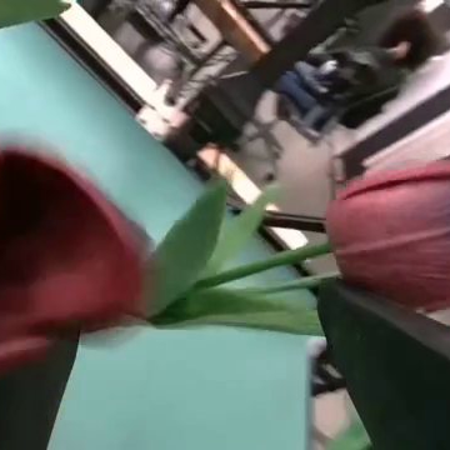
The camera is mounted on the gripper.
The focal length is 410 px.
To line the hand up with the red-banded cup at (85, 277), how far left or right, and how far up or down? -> I don't see a red-banded cup.
From where the fingers are now, what move reaches the sharper bud at (448, 231)? Give all three directions. -> Right 5.3 centimetres / up 2.4 centimetres / back 1.1 centimetres
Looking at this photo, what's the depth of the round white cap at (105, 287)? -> I don't see any round white cap in this image.
